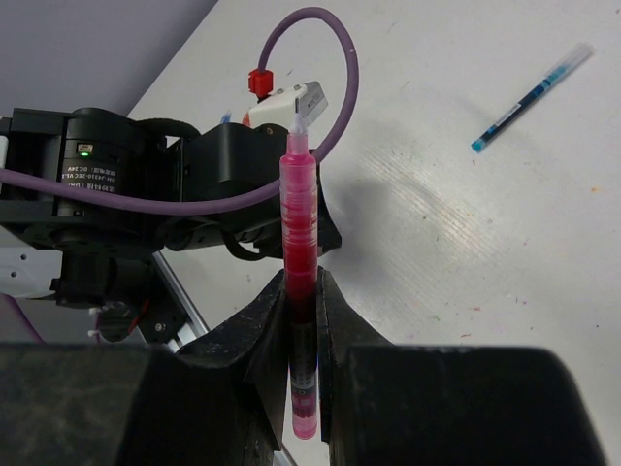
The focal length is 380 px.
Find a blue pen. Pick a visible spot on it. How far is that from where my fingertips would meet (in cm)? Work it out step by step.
Where the fingertips would meet: at (304, 278), depth ≈ 14.9 cm
Blue pen: at (583, 50), depth ≈ 37.1 cm
Ahead = object depth - fingertip depth = 37.1 - 14.9 = 22.2 cm
Right of the fingertips ≈ 26.7 cm
Down from the fingertips ≈ -19.6 cm
Straight-line distance = √(ahead² + right² + down²) = √(22.2² + 26.7² + (-19.6)²) = 39.9 cm
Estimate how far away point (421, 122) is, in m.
0.42
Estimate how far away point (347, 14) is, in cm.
49.9
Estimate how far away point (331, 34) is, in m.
0.50
